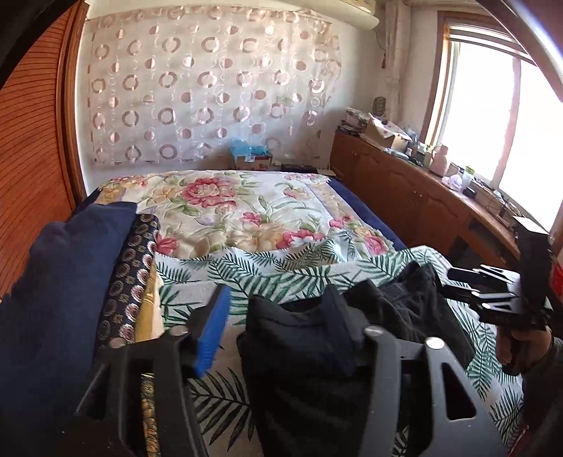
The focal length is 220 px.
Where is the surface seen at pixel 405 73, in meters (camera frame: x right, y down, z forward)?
(1.135, -1.433, 1.240)

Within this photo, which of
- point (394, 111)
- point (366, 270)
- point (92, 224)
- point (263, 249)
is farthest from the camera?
point (394, 111)

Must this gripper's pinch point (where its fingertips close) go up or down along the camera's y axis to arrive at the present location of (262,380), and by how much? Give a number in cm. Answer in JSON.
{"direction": "down", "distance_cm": 8.5}

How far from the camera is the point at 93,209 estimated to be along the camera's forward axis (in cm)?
16.4

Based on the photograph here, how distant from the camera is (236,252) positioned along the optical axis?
2.087 ft

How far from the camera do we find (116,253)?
0.522 ft

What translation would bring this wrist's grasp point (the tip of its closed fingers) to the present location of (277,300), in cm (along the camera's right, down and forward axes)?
(0.2, 3.7, 11.2)

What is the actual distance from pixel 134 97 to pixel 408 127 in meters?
2.221

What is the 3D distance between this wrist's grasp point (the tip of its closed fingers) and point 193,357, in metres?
0.072

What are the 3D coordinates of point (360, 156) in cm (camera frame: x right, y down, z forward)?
(69.7, -66.4, 160.9)

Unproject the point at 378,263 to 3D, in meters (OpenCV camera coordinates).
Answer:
(0.163, 0.041, 0.315)

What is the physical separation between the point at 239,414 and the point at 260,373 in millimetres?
44

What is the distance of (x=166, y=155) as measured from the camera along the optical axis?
60.20 inches

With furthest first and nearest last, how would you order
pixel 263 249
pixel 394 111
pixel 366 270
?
pixel 394 111
pixel 263 249
pixel 366 270

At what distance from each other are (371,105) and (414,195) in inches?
45.63

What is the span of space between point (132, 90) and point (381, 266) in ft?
6.153

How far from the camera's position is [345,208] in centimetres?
103.6

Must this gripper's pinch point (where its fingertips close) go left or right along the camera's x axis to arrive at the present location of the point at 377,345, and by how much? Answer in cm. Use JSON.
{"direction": "right", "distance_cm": 3.6}

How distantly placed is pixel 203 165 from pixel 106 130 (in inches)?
36.80

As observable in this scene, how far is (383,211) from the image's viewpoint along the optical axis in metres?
1.461

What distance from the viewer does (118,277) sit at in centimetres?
14.5

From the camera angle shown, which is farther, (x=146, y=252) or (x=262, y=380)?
(x=146, y=252)

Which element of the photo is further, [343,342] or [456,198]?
[456,198]

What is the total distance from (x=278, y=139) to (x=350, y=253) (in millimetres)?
1449

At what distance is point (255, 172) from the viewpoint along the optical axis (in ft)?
4.032

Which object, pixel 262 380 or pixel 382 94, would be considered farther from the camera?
pixel 382 94

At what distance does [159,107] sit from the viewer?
1271 mm
